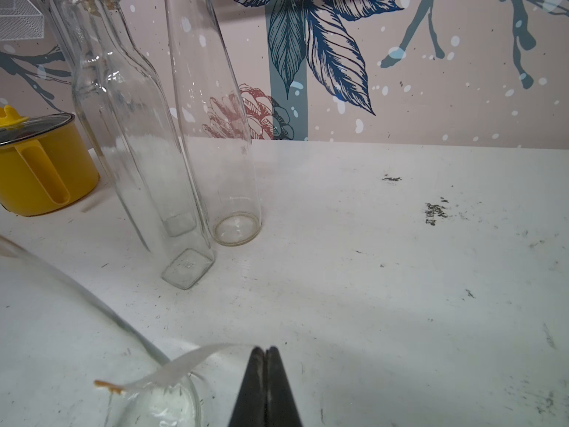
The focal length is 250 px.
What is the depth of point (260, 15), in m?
0.503
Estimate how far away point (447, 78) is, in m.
0.448
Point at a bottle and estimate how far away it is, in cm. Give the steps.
Position in the image: (118, 94)
Opposite edges: (99, 153), (173, 126)
Apparent size = sqrt((173 - 99)^2 + (153 - 126)^2) = 79 px
Real size: about 6.0 cm
Depth = focal length * real size / apparent size = 250 * 6.0 / 79 = 19.0 cm
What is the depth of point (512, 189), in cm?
34.8
